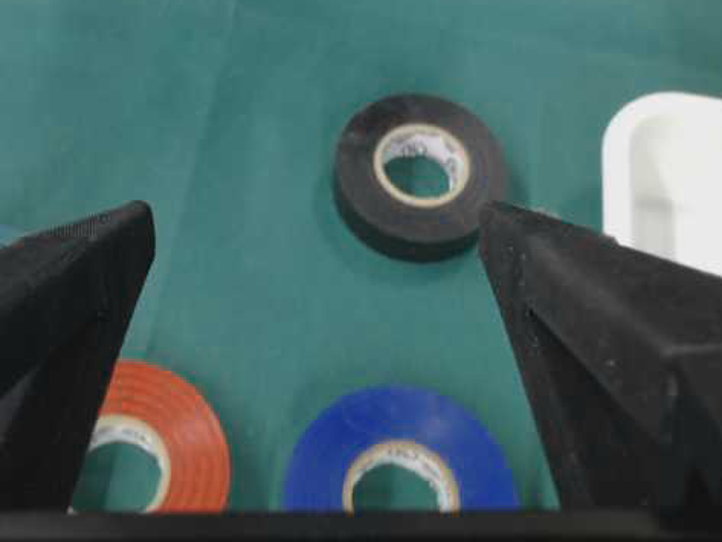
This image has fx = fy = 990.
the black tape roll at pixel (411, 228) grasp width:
6.5cm.
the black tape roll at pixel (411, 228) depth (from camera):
35.6cm.
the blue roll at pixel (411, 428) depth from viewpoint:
32.0cm.
